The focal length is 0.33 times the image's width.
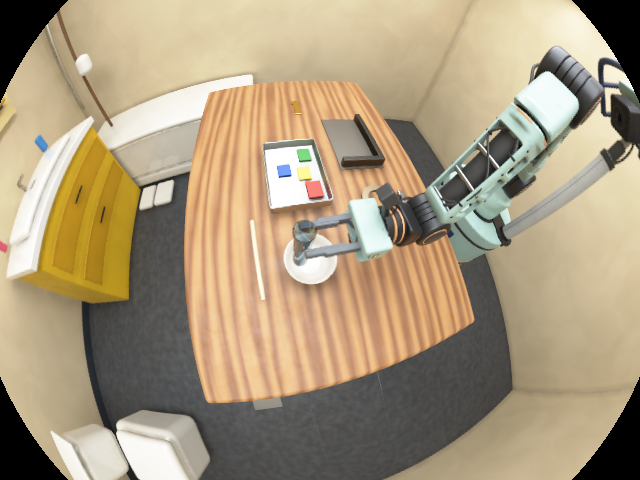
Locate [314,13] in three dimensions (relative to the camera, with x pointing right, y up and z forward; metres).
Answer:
(-0.040, 1.632, 0.872)

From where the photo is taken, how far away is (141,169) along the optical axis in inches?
45.88

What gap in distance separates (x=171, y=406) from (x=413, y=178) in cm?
177.7

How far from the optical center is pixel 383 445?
0.862 metres

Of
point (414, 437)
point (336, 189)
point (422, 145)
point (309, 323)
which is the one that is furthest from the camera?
point (422, 145)

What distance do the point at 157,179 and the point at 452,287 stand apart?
2.018 m

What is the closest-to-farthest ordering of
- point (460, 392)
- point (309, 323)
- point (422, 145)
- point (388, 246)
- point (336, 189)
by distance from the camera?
1. point (388, 246)
2. point (309, 323)
3. point (336, 189)
4. point (460, 392)
5. point (422, 145)

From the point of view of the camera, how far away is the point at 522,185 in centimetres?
37.3

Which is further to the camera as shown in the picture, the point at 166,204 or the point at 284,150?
the point at 166,204

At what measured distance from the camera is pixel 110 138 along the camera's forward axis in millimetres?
872

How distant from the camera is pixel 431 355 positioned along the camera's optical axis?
114.5 cm

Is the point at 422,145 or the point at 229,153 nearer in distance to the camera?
the point at 229,153

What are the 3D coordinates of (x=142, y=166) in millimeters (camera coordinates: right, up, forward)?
(-1379, 571, 1146)

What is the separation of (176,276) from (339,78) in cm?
205.6

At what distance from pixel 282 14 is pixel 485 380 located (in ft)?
10.558

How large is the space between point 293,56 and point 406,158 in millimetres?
1416

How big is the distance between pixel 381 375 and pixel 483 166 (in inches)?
50.32

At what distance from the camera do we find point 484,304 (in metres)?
1.334

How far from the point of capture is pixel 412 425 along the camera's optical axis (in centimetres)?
93.1

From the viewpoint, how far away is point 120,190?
102.4 cm

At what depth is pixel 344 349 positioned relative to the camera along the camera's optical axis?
1.265 ft

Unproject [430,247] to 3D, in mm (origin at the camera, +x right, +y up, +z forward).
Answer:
(293, -20, 503)

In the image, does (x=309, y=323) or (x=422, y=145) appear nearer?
(x=309, y=323)
